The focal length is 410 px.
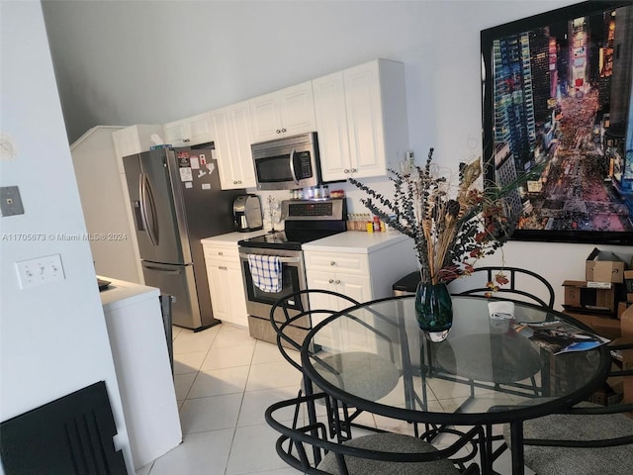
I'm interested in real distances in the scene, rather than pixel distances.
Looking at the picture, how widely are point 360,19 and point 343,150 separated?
1098 mm

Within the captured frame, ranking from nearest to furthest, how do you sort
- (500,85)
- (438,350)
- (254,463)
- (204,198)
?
(438,350) → (254,463) → (500,85) → (204,198)

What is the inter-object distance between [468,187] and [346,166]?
1913 mm

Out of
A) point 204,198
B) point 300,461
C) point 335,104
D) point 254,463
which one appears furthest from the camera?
point 204,198

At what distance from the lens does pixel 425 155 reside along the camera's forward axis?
321 cm

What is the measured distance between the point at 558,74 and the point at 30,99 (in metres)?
2.78

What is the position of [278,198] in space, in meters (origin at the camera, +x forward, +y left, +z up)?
(4.29, 0.40, 0.41)

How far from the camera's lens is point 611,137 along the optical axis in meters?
2.36

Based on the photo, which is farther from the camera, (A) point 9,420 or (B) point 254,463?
(B) point 254,463

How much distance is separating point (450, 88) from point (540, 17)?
0.67m

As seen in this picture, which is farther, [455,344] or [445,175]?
[445,175]

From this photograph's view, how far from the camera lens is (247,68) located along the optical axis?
14.0 ft

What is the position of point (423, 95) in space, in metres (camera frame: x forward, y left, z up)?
(3.14, -0.82, 1.08)

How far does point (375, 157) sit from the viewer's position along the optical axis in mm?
3125

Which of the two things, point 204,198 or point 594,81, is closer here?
point 594,81

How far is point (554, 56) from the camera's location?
98.0 inches

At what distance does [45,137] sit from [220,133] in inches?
102

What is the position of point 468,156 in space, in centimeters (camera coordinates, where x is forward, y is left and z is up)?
(300, -110, 59)

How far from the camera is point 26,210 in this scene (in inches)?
66.4

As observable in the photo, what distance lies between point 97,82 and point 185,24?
7.12 ft

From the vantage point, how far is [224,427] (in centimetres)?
253

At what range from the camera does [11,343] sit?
1.66 meters

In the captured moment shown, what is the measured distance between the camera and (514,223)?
1.43 m
